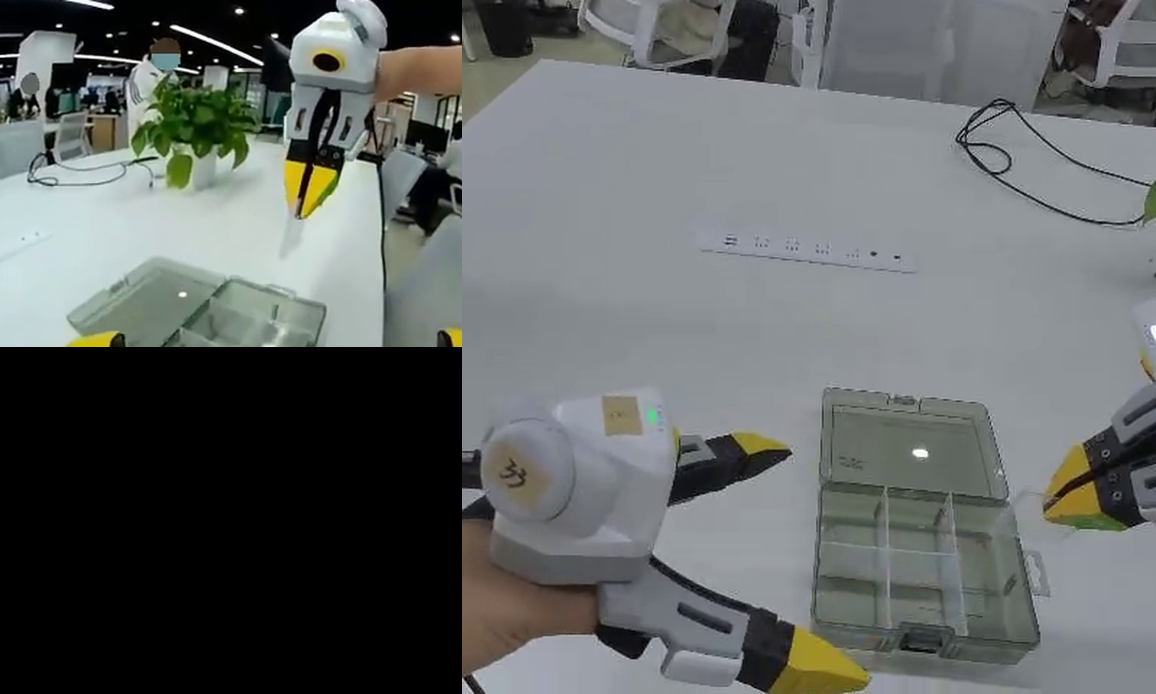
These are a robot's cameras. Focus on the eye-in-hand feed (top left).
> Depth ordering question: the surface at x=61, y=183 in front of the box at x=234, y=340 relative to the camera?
Nope
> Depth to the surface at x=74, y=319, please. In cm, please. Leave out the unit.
21.9
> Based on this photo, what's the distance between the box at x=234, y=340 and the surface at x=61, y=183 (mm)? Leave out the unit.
737
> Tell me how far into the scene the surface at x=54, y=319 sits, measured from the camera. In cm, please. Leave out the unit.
24.4
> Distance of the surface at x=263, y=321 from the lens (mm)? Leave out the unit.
278
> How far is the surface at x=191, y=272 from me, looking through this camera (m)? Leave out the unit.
0.327
